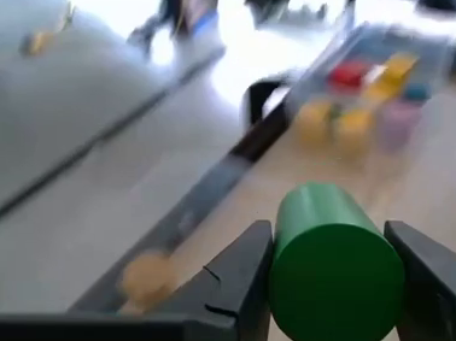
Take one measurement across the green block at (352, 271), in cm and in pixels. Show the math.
Actual size: about 2.8 cm
Edge pixels: (273, 262), (403, 278)
Size in the image = sqrt((403 - 273)^2 + (278 - 262)^2) = 131 px
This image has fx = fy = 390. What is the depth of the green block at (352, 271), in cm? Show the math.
Distance = focal length * actual size / size in the image = 390 * 2.8 / 131 = 8.3 cm
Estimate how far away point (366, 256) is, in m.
0.08
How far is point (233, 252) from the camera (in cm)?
8.3
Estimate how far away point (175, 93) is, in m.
2.10
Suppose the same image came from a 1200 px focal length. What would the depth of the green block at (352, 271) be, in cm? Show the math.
Distance = focal length * actual size / size in the image = 1200 * 2.8 / 131 = 25.6 cm
